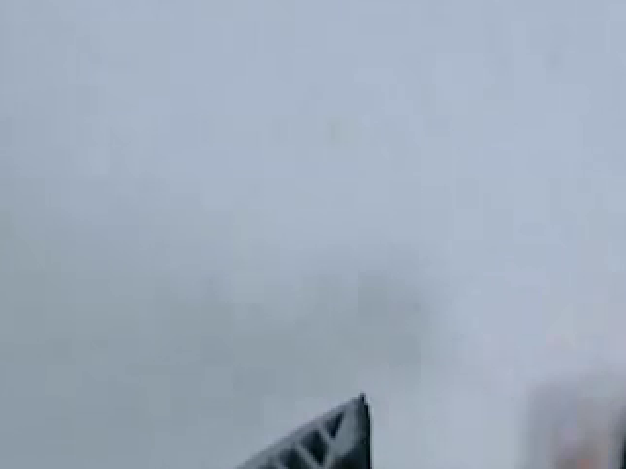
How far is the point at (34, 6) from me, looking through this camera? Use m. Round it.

0.19 meters

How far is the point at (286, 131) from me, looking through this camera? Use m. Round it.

0.18 meters

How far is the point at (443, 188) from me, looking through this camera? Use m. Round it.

0.17 meters

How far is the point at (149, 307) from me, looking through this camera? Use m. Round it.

0.18 meters

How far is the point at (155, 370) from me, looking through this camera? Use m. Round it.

0.17 meters

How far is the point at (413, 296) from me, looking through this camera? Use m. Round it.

0.17 meters

